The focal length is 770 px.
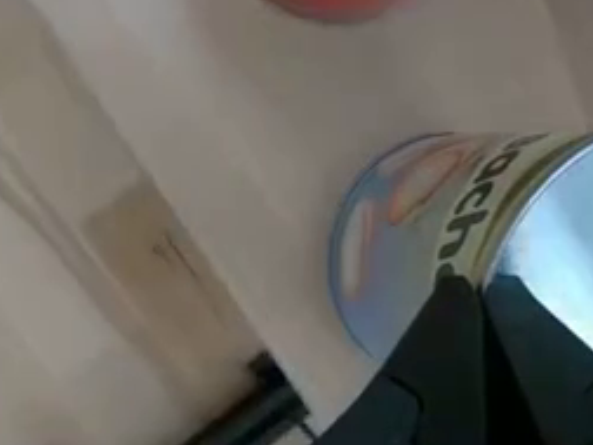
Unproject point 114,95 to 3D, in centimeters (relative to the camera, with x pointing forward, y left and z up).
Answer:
(19.1, 4.4, 3.1)

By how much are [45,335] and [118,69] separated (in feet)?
0.561

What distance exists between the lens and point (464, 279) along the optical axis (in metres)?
0.103

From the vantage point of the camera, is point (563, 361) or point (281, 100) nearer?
point (563, 361)

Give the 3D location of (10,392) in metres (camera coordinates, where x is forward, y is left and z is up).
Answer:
(0.325, 0.113, -0.068)

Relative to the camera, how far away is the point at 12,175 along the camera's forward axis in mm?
326

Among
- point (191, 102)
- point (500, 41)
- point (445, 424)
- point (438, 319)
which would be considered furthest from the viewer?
point (500, 41)

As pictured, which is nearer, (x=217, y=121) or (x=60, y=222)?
(x=217, y=121)

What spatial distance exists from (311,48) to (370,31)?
1.8 cm

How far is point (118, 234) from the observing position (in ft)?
1.104

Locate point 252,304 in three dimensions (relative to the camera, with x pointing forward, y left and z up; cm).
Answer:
(20.0, 1.0, -2.1)

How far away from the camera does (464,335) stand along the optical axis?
0.276 ft

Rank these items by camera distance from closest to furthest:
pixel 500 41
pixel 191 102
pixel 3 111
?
pixel 191 102, pixel 500 41, pixel 3 111

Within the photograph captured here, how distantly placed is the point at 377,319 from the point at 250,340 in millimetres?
194

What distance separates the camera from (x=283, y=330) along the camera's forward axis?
0.664ft

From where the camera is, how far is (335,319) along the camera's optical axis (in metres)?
0.203

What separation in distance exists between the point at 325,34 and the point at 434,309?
12.8 cm

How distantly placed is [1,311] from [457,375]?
0.284 m

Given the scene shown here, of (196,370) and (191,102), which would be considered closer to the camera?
(191,102)

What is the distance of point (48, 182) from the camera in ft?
1.081

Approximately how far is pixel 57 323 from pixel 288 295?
161 millimetres

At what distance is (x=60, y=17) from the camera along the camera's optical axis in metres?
0.189

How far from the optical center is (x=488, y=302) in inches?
3.72
